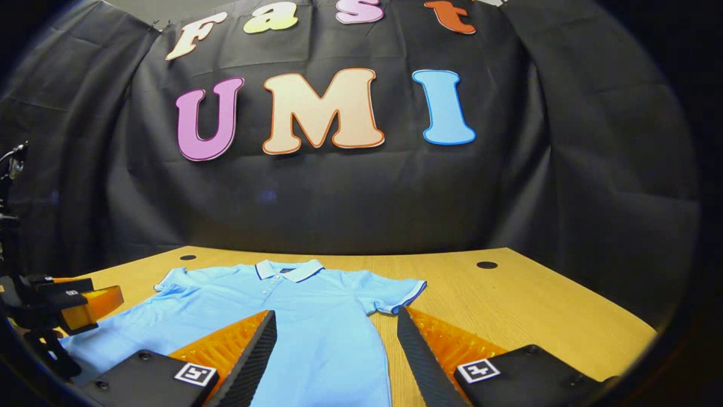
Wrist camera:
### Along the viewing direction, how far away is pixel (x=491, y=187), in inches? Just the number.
26.4

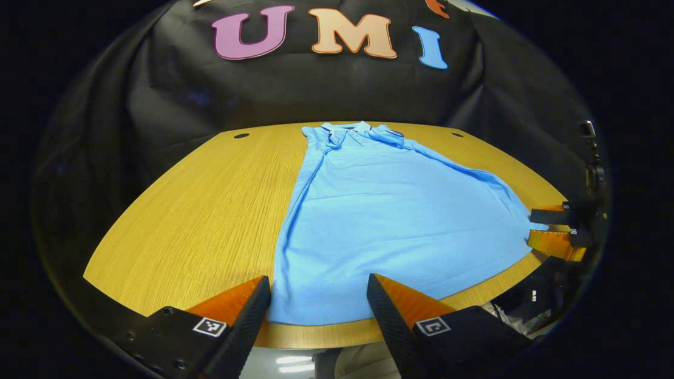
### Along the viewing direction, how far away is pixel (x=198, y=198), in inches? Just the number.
10.1

